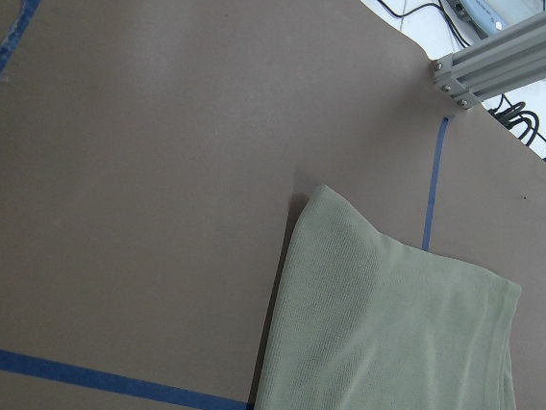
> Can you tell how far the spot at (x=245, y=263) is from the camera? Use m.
Roughly 0.338 metres.
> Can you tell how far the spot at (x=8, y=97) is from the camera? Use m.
Roughly 0.264 metres.
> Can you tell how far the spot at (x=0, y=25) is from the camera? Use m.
Roughly 0.268 metres.
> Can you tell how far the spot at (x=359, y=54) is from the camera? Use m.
Roughly 0.450 metres.
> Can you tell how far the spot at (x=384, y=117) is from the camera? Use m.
Roughly 0.457 metres.
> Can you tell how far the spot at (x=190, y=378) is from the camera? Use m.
Roughly 0.299 metres.
